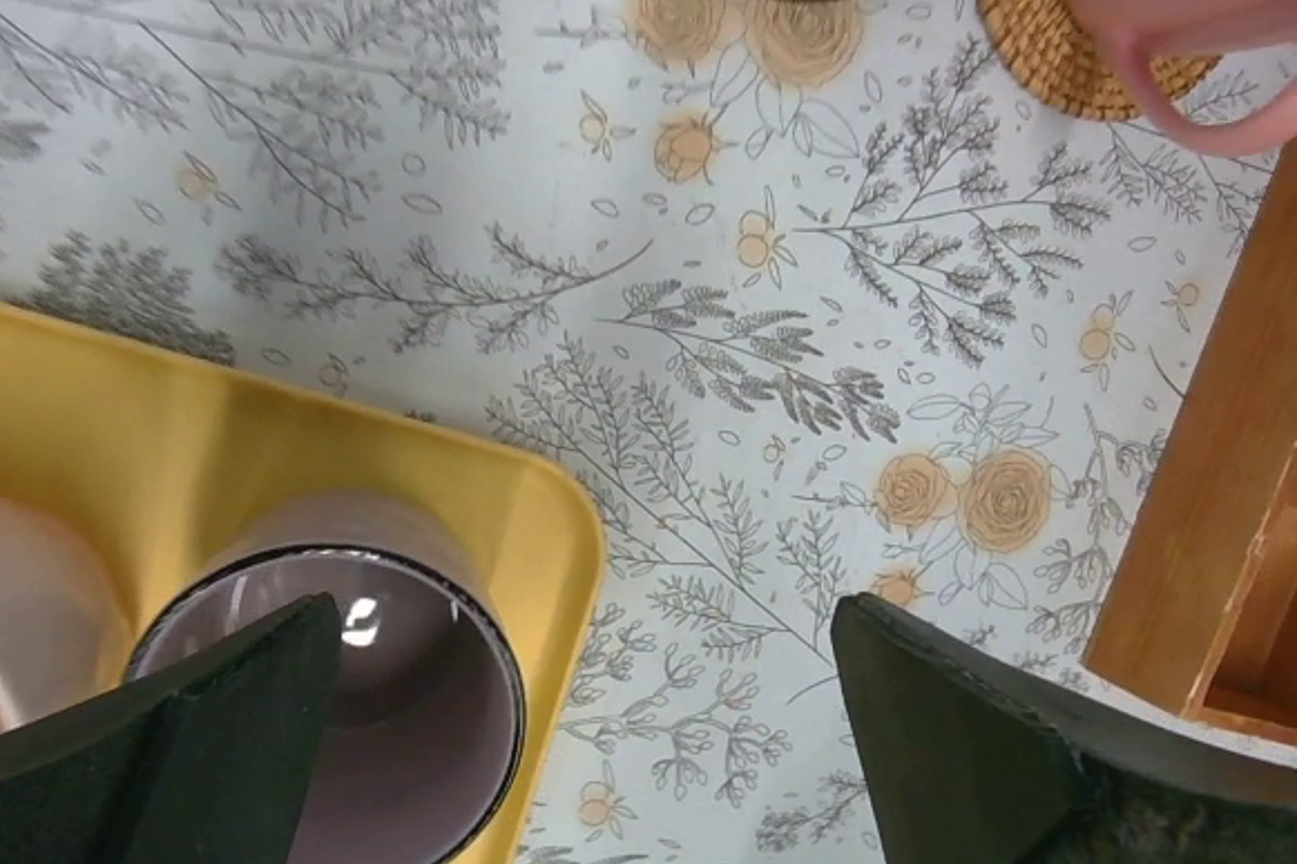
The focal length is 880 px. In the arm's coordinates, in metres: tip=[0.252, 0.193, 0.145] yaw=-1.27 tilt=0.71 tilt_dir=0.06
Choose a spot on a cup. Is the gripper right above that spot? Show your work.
Cup: pixel (420, 749)
Going straight down, the gripper lands at: (509, 490)
Gap right in the picture ~ -0.030 m
Gap up in the picture ~ -0.064 m
Picture right, in the arm's axes = (cos(yaw), sin(yaw)) = (cos(-1.27), sin(-1.27)) = (0.296, -0.955)
Picture up, in the arm's axes = (-sin(yaw), cos(yaw)) = (0.955, 0.296)
Move = gap right * picture right + gap up * picture up = -0.030 * (0.296, -0.955) + (-0.064) * (0.955, 0.296) = (-0.070, 0.010) m
Goal = tip + move = (0.252, 0.193) + (-0.070, 0.010) = (0.182, 0.203) m
Length of the move = sqrt((-0.070)**2 + 0.010**2) = 0.071 m
Lined up (within 0.02 m)? 0.071 >= 0.02, so no
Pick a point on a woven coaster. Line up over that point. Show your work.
Woven coaster: pixel (1052, 56)
Going straight down, the gripper lands at: (509, 490)
Gap right in the picture ~ 0.183 m
Gap up in the picture ~ 0.138 m
Picture right, in the arm's axes = (cos(yaw), sin(yaw)) = (cos(-1.27), sin(-1.27)) = (0.296, -0.955)
Picture up, in the arm's axes = (-sin(yaw), cos(yaw)) = (0.955, 0.296)
Move = gap right * picture right + gap up * picture up = 0.183 * (0.296, -0.955) + 0.138 * (0.955, 0.296) = (0.186, -0.134) m
Goal = tip + move = (0.252, 0.193) + (0.186, -0.134) = (0.438, 0.059) m
Length of the move = sqrt(0.186**2 + (-0.134)**2) = 0.229 m
Lined up before moving (within 0.02 m)? 0.229 >= 0.02, so no
